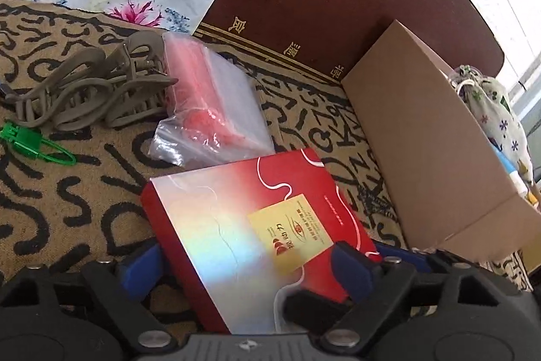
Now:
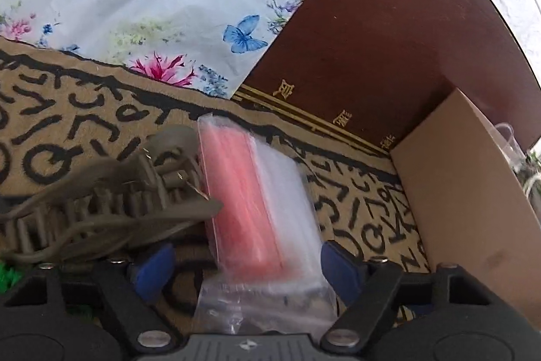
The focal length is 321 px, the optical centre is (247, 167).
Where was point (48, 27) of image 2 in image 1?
out of view
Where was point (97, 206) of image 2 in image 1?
[84, 86]
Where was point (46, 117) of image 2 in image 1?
[44, 43]
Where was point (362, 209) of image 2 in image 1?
[309, 117]
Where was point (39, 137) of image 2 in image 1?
[40, 54]
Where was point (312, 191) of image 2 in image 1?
[259, 96]
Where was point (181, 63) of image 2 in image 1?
[151, 8]
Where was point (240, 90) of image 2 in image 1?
[200, 28]
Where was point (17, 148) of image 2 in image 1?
[23, 61]
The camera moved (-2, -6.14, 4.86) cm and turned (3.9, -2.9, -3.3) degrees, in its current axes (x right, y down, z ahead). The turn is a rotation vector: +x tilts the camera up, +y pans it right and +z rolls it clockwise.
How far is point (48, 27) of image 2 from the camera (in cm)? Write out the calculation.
Match in image 1: out of view, so can't triangulate
Depth ≈ 21.6 cm
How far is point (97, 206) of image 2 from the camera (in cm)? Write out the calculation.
Match in image 1: (84, 86)
Lens distortion: too large to triangulate
Depth ≈ 13.0 cm
